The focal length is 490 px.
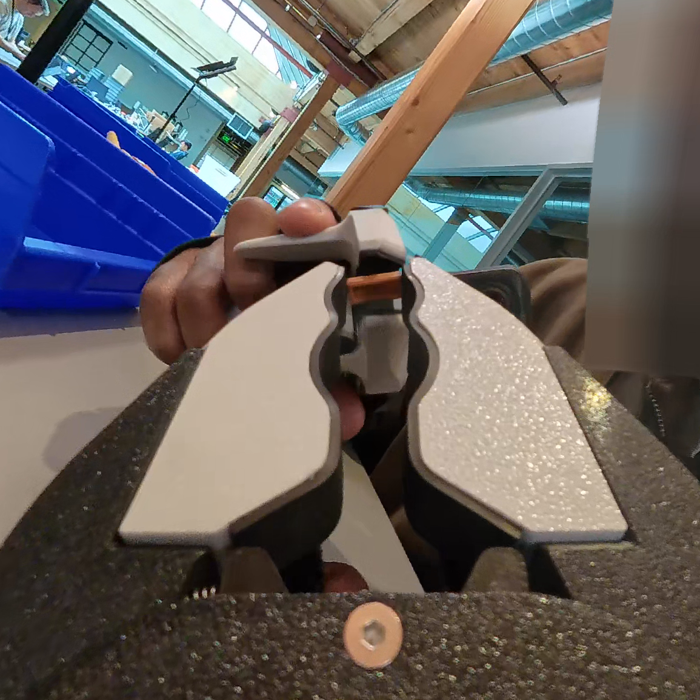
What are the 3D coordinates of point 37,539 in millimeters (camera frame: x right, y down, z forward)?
(-40, 24, 68)

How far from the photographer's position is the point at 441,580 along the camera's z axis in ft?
1.09

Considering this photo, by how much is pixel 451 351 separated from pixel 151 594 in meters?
0.06

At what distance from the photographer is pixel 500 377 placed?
87 mm

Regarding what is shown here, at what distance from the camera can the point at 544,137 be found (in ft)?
11.15

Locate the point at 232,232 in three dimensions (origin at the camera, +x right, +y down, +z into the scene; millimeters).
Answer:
(-47, -50, 200)

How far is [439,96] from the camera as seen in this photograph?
177.1 cm

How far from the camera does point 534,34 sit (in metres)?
2.35

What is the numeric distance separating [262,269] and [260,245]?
0.050ft

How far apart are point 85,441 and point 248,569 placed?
211 mm

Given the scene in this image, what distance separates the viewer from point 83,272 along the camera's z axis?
301 millimetres

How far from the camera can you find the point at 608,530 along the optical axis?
0.06 meters

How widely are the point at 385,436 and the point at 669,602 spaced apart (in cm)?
41.0

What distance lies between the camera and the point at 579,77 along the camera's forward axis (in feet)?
10.91

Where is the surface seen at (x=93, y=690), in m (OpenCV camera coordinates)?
(-0.024, 0.032, 0.051)

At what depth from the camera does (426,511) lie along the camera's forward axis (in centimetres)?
7.5
